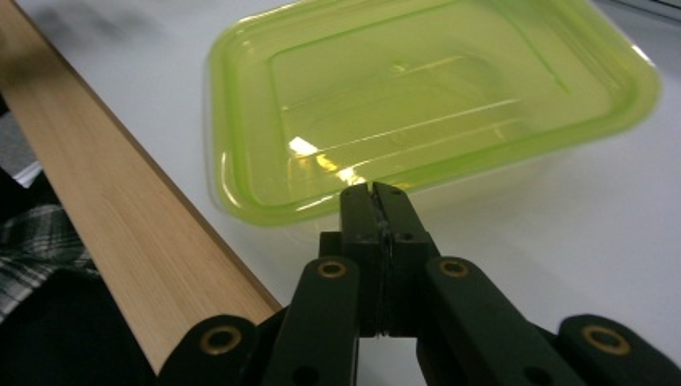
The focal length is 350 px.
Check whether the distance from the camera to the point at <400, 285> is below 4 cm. No.
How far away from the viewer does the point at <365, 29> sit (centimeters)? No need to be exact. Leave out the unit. 23
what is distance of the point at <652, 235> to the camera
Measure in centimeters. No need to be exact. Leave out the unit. 14
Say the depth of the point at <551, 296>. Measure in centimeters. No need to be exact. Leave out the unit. 14
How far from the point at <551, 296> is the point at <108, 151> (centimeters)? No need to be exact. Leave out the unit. 24
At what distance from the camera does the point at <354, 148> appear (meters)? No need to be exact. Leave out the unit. 0.19
